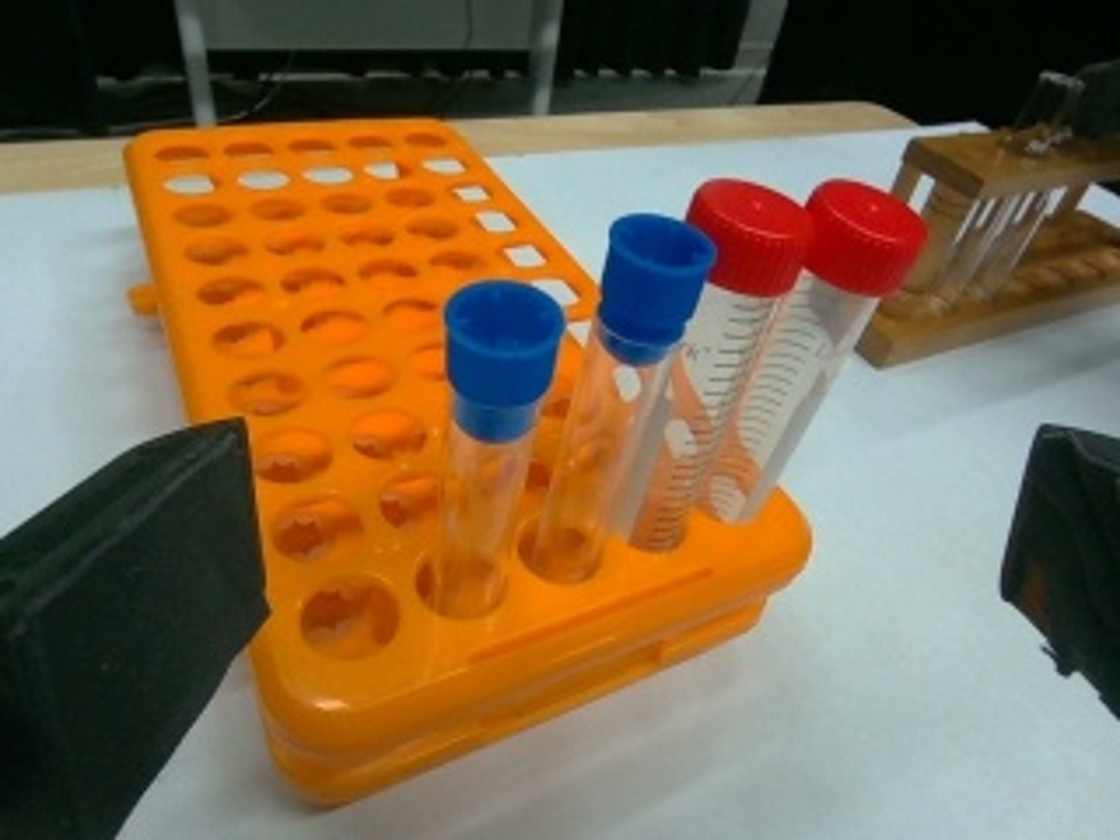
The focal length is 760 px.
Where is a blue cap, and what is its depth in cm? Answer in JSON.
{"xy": [505, 320], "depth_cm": 10.5}
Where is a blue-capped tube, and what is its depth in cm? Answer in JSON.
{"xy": [659, 253], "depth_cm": 11.5}
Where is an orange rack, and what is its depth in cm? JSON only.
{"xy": [320, 225], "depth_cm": 24.3}
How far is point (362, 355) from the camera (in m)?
0.20
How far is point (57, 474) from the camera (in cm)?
21.5
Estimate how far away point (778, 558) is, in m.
0.17
